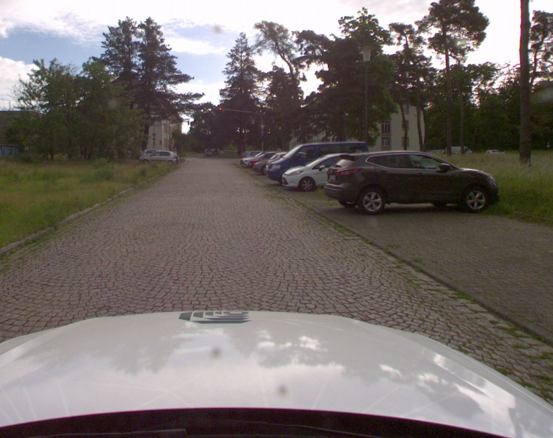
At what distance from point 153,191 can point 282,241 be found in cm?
1020

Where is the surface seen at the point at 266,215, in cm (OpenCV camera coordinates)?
(-31, -9, 1025)

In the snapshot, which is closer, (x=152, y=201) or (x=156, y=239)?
(x=156, y=239)

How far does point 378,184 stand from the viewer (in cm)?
1141

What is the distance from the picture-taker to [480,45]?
45.8 m

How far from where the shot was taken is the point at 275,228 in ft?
28.6

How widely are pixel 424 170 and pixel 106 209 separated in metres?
8.33

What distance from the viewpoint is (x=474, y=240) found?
8185mm

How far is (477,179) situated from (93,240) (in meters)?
9.36

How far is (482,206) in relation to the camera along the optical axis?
38.5 feet

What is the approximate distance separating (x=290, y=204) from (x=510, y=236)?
19.7ft

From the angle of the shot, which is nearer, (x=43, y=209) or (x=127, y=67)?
(x=43, y=209)

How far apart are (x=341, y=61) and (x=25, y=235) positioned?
4384 cm

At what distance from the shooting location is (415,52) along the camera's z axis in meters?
65.7

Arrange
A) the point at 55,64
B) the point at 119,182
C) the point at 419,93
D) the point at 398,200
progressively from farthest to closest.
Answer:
the point at 419,93
the point at 55,64
the point at 119,182
the point at 398,200

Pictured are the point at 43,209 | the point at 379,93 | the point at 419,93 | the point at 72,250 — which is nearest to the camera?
the point at 72,250

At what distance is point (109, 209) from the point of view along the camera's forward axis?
1119 cm

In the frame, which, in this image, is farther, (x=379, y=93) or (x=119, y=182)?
(x=379, y=93)

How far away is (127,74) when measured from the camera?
5688cm

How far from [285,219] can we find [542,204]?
5855 millimetres

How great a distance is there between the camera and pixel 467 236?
28.0ft

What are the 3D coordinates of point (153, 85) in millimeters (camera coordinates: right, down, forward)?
(-18860, -19845, 60688)

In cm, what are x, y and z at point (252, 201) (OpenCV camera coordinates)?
(-82, -53, 1301)
